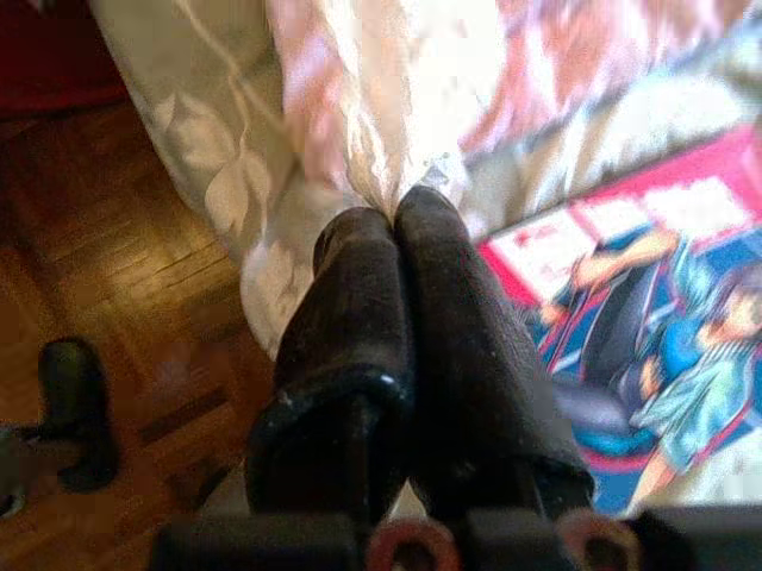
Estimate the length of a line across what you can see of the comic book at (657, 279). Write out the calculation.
Actual size ≈ 14.0 cm
Endpoints: (614, 183), (731, 442)
Apparent size = sqrt((731 - 614)^2 + (442 - 183)^2) = 284 px
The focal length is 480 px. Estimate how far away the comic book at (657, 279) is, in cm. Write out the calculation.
Depth = focal length * actual size / apparent size = 480 * 14.0 / 284 = 23.7 cm
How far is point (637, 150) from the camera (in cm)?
23.9
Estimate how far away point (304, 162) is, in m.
0.20
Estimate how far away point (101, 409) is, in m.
0.70
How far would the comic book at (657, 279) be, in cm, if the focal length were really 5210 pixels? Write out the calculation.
Depth = focal length * actual size / apparent size = 5210 * 14.0 / 284 = 256.8 cm
